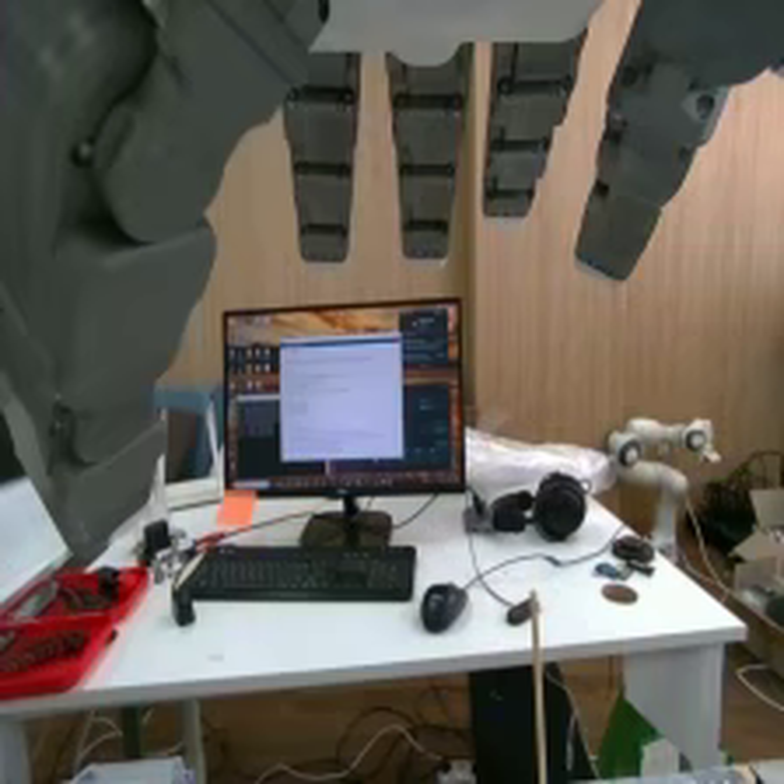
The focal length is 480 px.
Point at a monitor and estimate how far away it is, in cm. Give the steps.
Location: (337, 400)
Endpoints: (227, 426), (465, 418)
Size in pixels = √((465 − 227)² + (426 − 418)²) = 238 px
Real size ≈ 52.5 cm
Depth = focal length × real size ÷ size in pixels = 480 × 52.5 ÷ 238 = 105.9 cm
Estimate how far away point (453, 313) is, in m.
1.039
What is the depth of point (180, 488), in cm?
137.7
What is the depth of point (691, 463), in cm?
279.8
